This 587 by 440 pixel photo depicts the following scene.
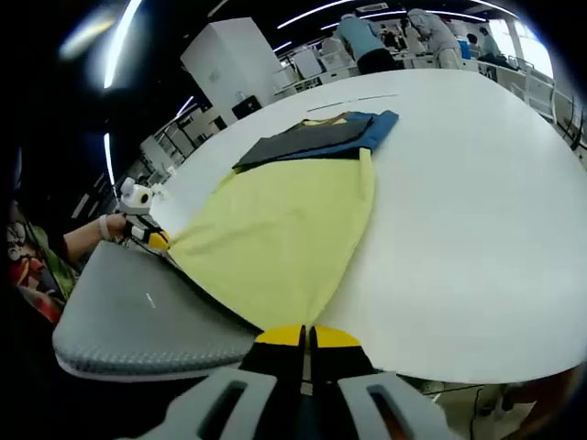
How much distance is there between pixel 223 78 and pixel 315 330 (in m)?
3.365

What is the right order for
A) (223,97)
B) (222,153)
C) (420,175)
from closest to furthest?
1. (420,175)
2. (222,153)
3. (223,97)

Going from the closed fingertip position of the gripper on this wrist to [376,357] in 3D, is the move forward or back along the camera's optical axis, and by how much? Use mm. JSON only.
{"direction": "back", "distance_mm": 33}

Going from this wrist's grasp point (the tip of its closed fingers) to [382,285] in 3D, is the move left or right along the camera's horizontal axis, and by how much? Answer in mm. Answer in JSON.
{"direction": "right", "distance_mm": 43}

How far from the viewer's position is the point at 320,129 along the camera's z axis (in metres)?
0.327

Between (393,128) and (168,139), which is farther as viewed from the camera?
(168,139)

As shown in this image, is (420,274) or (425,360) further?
(420,274)

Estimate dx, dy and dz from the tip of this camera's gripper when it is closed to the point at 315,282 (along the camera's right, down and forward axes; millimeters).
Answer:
(-3, -18, 16)

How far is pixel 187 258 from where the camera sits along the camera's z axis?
0.253m

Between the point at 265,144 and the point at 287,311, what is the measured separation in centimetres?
37.6

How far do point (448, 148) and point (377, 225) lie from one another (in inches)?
6.15

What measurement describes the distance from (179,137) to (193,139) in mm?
470

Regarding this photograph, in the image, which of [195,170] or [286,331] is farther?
[195,170]

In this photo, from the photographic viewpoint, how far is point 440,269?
0.110 metres

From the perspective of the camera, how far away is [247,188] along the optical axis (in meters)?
0.298

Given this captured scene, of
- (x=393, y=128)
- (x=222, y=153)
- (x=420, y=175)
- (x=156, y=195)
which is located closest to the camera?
(x=420, y=175)

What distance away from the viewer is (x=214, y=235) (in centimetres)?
25.5

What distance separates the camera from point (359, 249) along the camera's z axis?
0.493 ft

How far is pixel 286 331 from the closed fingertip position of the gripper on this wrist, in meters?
0.038

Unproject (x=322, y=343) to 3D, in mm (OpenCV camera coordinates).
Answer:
(9, 55, 87)

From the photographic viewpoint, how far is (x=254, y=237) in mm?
209

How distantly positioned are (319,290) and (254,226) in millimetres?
118

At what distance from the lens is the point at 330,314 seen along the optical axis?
0.127 metres

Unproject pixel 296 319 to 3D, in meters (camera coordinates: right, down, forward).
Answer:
(-0.006, 0.061, 0.129)

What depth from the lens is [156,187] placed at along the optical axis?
903 mm

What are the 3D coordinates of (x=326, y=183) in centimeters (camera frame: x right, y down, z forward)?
(2.6, -5.7, 21.6)

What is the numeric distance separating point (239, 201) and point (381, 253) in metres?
0.220
